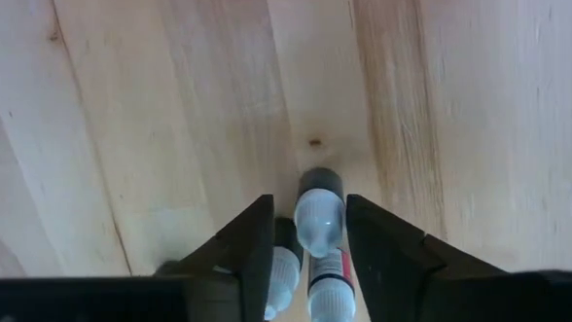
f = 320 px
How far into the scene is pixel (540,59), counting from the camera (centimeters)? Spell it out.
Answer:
twelve centimetres
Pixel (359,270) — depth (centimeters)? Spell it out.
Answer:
ten centimetres
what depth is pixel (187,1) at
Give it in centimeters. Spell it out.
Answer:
twelve centimetres
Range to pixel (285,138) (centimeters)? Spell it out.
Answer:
thirteen centimetres
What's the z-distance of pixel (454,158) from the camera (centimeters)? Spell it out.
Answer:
thirteen centimetres
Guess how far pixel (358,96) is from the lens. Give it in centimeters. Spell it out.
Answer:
thirteen centimetres
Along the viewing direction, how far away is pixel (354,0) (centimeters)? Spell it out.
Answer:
twelve centimetres
